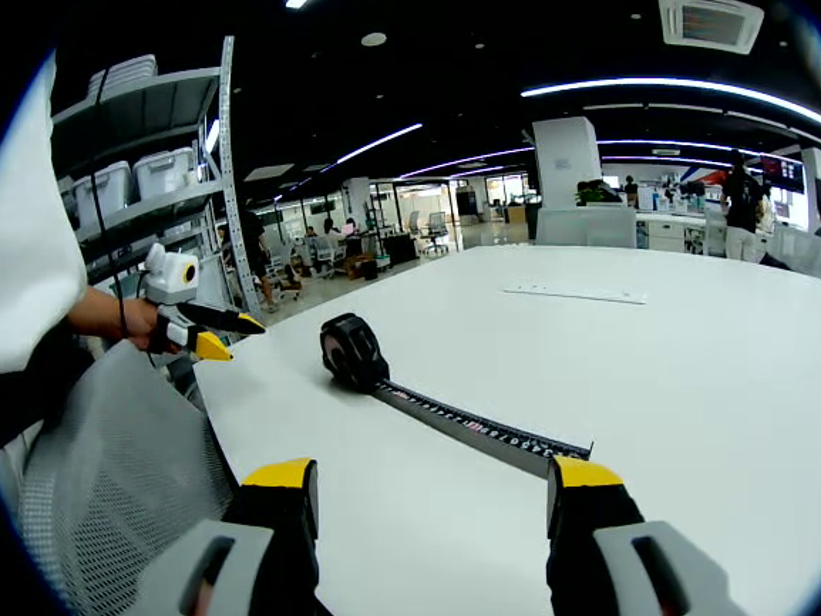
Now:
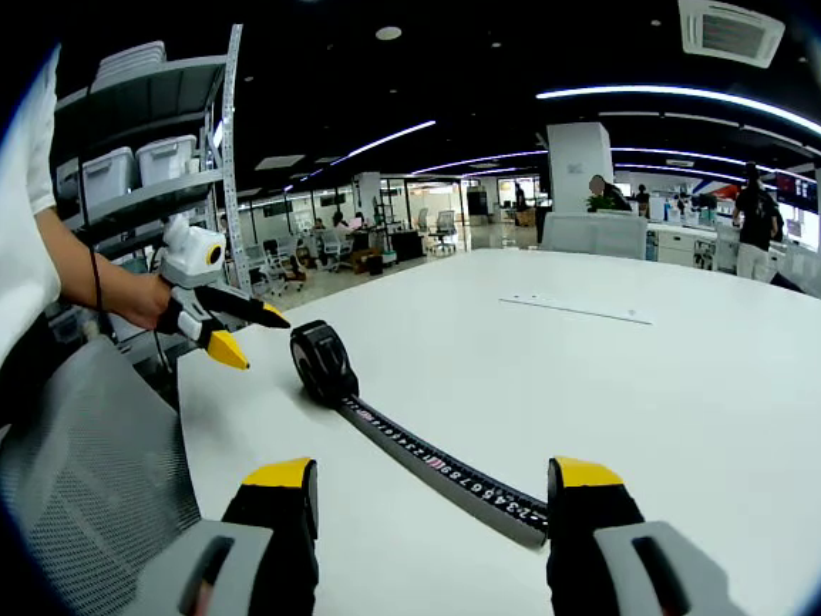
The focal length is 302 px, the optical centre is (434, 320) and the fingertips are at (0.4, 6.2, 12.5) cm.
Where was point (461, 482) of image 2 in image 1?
[501, 449]
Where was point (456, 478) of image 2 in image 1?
[496, 440]
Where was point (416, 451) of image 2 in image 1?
[455, 420]
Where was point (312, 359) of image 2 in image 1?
[346, 347]
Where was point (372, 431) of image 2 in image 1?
[411, 408]
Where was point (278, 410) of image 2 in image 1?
[310, 399]
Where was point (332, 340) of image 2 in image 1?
[364, 329]
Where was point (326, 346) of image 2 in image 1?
[359, 334]
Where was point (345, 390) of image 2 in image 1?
[377, 375]
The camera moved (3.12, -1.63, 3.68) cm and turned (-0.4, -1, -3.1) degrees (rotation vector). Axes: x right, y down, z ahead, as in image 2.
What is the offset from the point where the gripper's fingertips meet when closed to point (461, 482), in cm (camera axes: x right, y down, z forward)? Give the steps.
Match in image 1: (501, 449)
Lens distortion: too large to triangulate
Depth by eye ≈ 18.6 cm
Right of the camera ≈ 1.9 cm
Down from the camera ≈ 11.2 cm
Offset = (right, down, depth) − fingertips = (1.9, 11.2, 18.6) − (0.4, 6.2, 12.5) = (1.5, 5.0, 6.1) cm
Would closing now pinch that exact spot? no
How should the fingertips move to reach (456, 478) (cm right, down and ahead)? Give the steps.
Match in image 1: (496, 440)
Lens distortion: too large to triangulate
Depth by eye ≈ 19.0 cm
Right of the camera ≈ 1.5 cm
Down from the camera ≈ 11.1 cm
Offset = (right, down, depth) − fingertips = (1.5, 11.1, 19.0) − (0.4, 6.2, 12.5) = (1.1, 4.9, 6.5) cm
Would closing now pinch that exact spot? no
